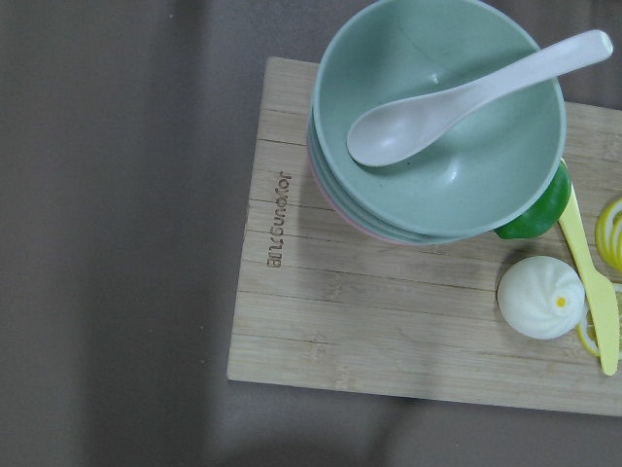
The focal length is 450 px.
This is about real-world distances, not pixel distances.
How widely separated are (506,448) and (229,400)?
0.215m

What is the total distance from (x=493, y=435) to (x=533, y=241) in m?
0.152

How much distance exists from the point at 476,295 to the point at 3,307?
1.140ft

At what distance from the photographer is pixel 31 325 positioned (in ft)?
1.058

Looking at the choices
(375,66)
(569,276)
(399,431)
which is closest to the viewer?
(375,66)

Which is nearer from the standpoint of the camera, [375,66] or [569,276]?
[375,66]

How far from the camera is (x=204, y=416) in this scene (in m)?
0.329

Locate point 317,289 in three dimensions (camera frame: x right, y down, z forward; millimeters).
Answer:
(4, 42, 331)

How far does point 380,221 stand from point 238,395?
181 millimetres

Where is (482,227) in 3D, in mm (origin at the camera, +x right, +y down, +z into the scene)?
(87, -2, 231)

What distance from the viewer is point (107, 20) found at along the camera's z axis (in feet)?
1.098

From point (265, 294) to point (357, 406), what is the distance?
0.358 feet

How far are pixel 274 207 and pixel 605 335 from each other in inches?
10.69

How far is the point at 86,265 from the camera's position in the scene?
327 millimetres

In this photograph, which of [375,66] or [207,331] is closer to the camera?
[375,66]

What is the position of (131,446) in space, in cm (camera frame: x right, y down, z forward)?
(-13.1, 15.5, 32.4)

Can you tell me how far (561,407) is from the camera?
0.346 metres

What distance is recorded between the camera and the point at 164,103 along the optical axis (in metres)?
0.335

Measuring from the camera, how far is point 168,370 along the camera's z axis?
32.8 centimetres

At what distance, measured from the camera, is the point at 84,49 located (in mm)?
332

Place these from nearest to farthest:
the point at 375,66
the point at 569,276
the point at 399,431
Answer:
the point at 375,66 < the point at 569,276 < the point at 399,431

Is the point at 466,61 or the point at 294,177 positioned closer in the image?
the point at 466,61

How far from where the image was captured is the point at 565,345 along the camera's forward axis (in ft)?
1.137
